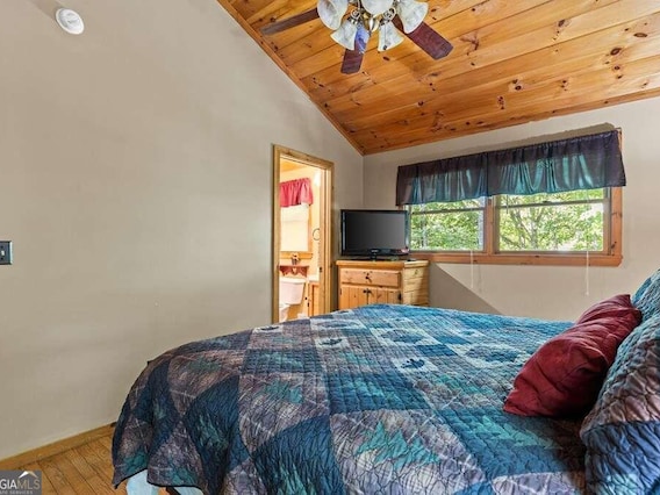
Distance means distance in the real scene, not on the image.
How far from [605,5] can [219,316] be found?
3387 mm

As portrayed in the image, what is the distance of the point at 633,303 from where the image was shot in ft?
4.93

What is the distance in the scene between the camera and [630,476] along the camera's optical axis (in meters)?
0.67

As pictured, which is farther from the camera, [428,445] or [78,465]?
[78,465]

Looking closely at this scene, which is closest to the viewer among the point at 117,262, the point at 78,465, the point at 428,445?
the point at 428,445

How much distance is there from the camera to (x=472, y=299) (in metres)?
3.68

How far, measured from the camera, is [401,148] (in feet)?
13.9

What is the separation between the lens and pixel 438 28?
277cm

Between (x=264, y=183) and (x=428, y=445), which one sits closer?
(x=428, y=445)

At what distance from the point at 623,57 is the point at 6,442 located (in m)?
4.44

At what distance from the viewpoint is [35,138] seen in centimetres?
214

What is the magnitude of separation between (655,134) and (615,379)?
9.53 feet

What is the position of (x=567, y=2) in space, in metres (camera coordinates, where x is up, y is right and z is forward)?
(1.53, 1.49, 2.34)

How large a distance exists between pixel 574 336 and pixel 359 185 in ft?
12.1

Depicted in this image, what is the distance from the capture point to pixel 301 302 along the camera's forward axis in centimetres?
498

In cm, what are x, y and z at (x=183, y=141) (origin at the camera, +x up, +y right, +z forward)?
(78, -108, 283)

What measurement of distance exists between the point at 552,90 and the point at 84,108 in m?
3.36

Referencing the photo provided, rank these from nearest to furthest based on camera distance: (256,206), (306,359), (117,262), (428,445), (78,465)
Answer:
(428,445)
(306,359)
(78,465)
(117,262)
(256,206)

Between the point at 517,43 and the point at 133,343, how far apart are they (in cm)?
339

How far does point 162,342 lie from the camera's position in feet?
8.88

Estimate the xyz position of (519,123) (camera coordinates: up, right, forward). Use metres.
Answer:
(1.12, 1.73, 3.40)

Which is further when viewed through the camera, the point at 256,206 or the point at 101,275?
the point at 256,206

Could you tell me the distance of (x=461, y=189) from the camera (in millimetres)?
3746
